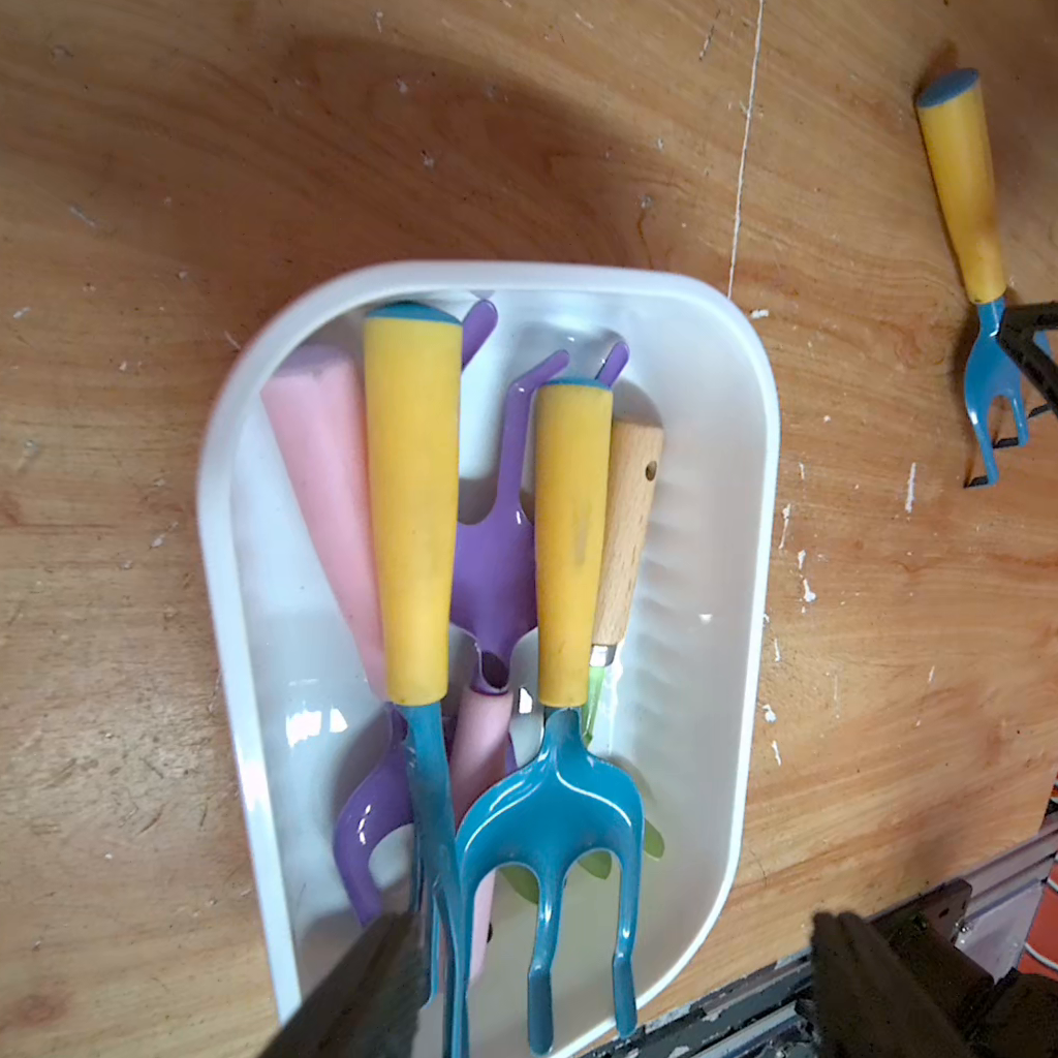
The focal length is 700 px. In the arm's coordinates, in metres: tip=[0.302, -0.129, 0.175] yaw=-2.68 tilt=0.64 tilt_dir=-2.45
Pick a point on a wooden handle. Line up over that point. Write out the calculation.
Wooden handle: pixel (633, 439)
Spot straight below the gripper: (308, 585)
Error right in the image ~ 0.108 m
Error up in the image ~ 0.035 m
Image right, in the arm's axes = (cos(yaw), sin(yaw)) = (cos(-2.68), sin(-2.68)) = (-0.895, -0.445)
Image up, in the arm's axes = (-sin(yaw), cos(yaw)) = (0.445, -0.895)
Move = error right * image right + error up * image up = 0.108 * (-0.895, -0.445) + 0.035 * (0.445, -0.895) = (-0.081, -0.079) m
Goal = tip + move = (0.302, -0.129) + (-0.081, -0.079) = (0.221, -0.208) m
Length of the move = sqrt((-0.081)**2 + (-0.079)**2) = 0.113 m
Lined up before moving (within 0.02 m)? 0.113 >= 0.02, so no
